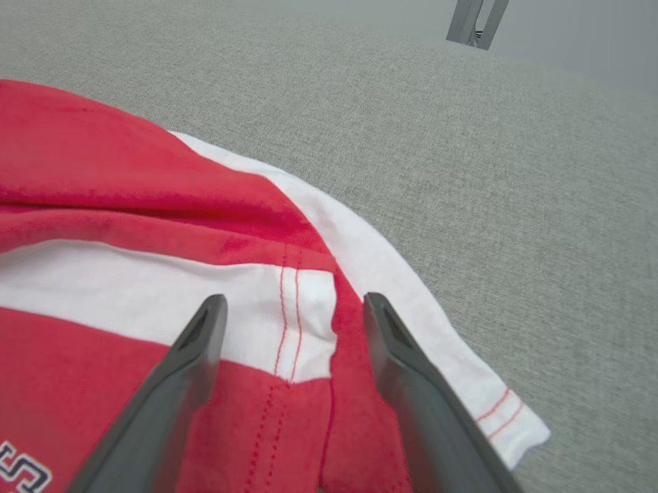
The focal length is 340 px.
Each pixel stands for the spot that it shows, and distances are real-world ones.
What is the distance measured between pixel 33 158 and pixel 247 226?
98 mm

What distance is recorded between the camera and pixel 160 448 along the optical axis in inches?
2.16

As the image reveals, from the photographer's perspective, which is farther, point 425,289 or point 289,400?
point 425,289

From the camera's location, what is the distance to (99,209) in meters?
0.125

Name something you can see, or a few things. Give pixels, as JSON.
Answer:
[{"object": "leg hem", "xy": [304, 322]}]

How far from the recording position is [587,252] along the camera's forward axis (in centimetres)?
15.6

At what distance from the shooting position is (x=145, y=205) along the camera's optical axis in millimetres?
125

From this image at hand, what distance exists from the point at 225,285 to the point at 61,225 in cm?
6.4

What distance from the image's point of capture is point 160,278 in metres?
0.114

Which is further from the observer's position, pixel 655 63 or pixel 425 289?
pixel 655 63

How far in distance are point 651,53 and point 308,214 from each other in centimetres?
60.7

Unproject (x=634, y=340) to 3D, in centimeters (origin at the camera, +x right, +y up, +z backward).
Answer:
(11.4, -3.5, -13.2)

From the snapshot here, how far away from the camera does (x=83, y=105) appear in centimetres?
16.0

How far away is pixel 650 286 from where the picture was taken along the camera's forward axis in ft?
0.487

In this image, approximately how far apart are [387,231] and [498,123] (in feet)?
0.381

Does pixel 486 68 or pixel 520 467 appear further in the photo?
pixel 486 68

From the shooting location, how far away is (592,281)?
0.147m

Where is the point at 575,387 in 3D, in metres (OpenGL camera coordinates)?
(0.084, -0.048, -0.119)
